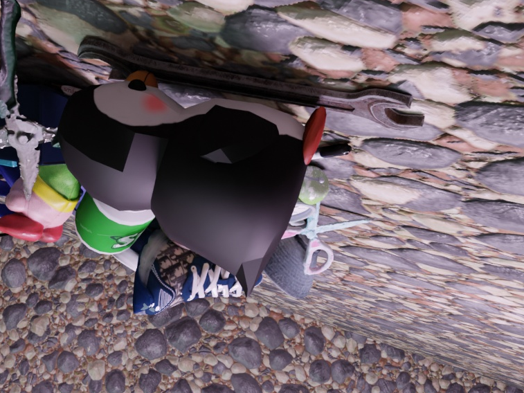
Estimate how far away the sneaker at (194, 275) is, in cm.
84.1
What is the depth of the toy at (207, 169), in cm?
47.6
